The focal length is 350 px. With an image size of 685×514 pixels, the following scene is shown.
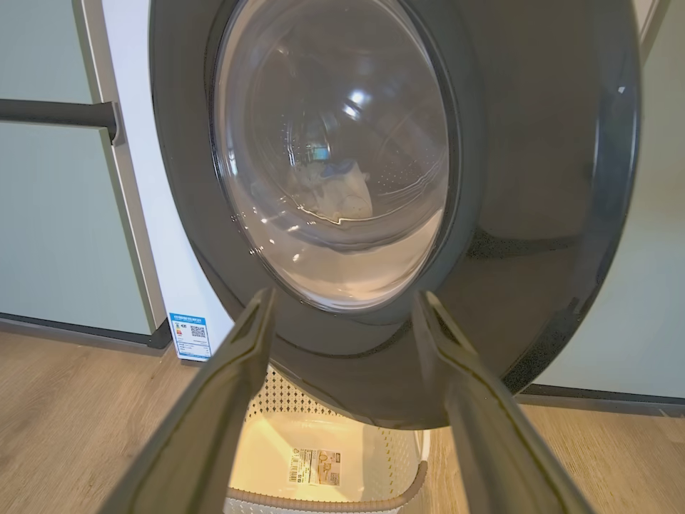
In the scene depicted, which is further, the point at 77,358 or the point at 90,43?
the point at 77,358

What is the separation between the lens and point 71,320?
0.675 metres

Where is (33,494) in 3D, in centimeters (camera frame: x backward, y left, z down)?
(-50.6, 47.0, 36.1)

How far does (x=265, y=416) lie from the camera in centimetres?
61.8

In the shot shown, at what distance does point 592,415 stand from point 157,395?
0.856 meters

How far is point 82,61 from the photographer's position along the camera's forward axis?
0.411m

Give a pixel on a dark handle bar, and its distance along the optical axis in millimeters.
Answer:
(3,111), 462 millimeters

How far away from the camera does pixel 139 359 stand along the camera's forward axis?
73.2cm

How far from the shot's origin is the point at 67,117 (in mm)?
457

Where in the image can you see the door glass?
(335, 195)

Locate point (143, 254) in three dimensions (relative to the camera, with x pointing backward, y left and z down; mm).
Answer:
(-567, 324, -3)

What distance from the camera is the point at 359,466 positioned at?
0.563 m

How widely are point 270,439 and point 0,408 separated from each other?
1.687 feet

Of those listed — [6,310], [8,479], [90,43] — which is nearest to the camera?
[90,43]

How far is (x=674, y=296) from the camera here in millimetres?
510

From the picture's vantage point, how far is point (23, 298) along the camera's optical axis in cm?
65.8

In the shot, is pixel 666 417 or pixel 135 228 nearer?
pixel 135 228

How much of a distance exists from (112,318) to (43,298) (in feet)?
0.450

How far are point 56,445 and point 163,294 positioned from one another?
0.309 meters
